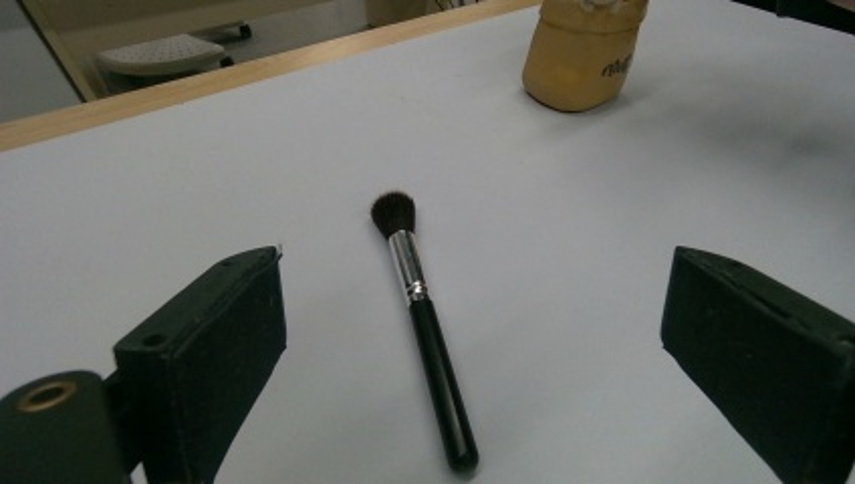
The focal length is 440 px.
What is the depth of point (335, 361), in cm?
19.3
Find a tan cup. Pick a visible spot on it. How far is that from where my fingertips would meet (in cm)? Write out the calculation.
Where the fingertips would meet: pixel (465, 270), depth ≈ 11.4 cm
Tan cup: pixel (585, 33), depth ≈ 29.9 cm
Forward = object depth − fingertip depth = 29.9 − 11.4 = 18.5 cm
Right of the fingertips ≈ 9.8 cm
Down from the fingertips ≈ -15.1 cm
Straight-line distance = √(forward² + right² + down²) = √(18.5² + 9.8² + (-15.1)²) = 25.8 cm
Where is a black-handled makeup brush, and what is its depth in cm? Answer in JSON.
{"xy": [394, 210], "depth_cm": 24.3}
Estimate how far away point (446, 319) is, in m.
0.21
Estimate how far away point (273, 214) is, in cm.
26.1
